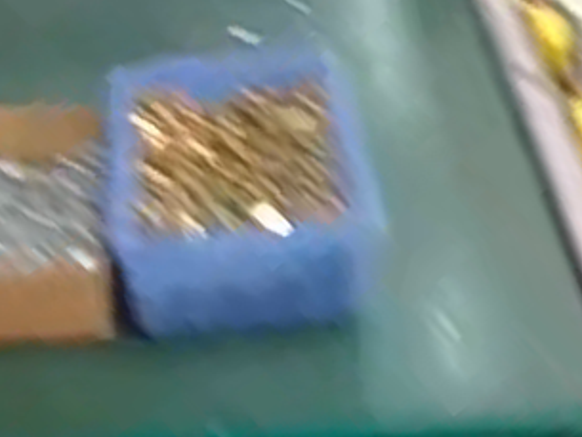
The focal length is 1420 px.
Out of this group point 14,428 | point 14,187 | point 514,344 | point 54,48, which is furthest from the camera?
point 514,344

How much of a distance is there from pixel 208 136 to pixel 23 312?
0.18 m

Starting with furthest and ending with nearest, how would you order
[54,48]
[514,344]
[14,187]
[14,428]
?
[514,344] > [54,48] > [14,187] > [14,428]

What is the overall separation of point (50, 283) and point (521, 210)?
626mm

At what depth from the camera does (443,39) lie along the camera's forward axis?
47.85 inches

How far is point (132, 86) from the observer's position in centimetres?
84.2

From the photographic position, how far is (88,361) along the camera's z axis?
70.9cm

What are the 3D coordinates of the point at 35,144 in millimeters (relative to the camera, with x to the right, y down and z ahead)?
(-151, -44, 835)

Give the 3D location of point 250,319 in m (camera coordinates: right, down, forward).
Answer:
(-0.020, 0.051, 0.715)

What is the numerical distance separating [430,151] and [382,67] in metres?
0.10

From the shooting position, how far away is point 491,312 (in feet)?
4.45

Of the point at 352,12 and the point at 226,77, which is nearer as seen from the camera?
the point at 226,77

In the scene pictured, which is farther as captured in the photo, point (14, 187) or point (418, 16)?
point (418, 16)

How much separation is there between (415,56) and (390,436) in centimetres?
61.2

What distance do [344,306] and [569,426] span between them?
0.430ft

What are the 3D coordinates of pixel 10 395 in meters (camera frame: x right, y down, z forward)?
(-0.141, 0.089, 0.706)

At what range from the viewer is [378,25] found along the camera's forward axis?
3.977 feet

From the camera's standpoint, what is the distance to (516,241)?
1284mm

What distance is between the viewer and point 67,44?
3.765 feet

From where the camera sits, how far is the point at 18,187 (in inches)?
32.60

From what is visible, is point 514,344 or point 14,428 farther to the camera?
point 514,344

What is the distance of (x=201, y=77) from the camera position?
889 mm

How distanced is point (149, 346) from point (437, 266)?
664 mm
